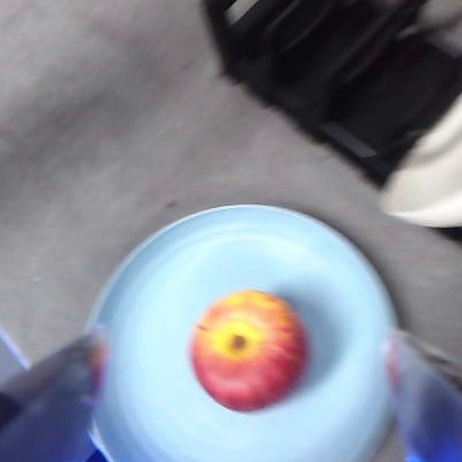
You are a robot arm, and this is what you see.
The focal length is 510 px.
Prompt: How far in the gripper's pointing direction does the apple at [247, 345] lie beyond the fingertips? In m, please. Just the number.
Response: 0.127

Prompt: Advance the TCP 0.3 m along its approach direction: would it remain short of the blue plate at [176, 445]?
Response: no

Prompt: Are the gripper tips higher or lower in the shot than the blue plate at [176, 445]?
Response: higher

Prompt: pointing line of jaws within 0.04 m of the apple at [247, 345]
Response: no

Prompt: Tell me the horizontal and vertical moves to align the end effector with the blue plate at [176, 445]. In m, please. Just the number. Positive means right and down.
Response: -0.045, 0.167

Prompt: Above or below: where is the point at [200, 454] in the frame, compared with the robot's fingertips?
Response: below

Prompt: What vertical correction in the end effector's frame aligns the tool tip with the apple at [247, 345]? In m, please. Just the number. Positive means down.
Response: 0.082

